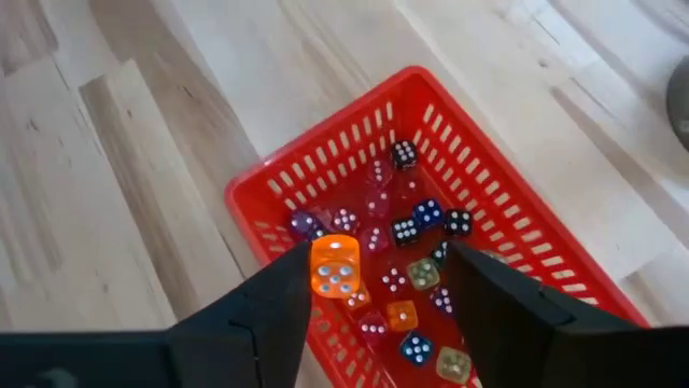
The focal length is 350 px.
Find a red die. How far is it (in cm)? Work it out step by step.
Position in the image: (379, 177)
Edges: (380, 160), (380, 186)
Size in the image = 186 - 160 = 26 px
Physical size: about 1.6 cm
Depth = focal length * physical size / size in the image = 350 * 1.6 / 26 = 21.5 cm
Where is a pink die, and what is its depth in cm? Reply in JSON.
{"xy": [346, 220], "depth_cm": 19.9}
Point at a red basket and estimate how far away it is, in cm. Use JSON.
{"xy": [410, 111], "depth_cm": 18.6}
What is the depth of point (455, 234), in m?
0.191
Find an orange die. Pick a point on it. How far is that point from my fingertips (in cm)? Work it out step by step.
Where the fingertips would meet: at (385, 252), depth: about 10.9 cm
Orange die: at (403, 318), depth: about 18.1 cm
Forward = object depth - fingertip depth = 18.1 - 10.9 = 7.2 cm
Right of the fingertips: about 1.6 cm
Down from the fingertips: about 4.6 cm
Total distance = sqrt(forward^2 + right^2 + down^2) = sqrt(7.2^2 + 1.6^2 + 4.6^2) = 8.7 cm
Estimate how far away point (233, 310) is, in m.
0.063
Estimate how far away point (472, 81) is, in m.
0.227
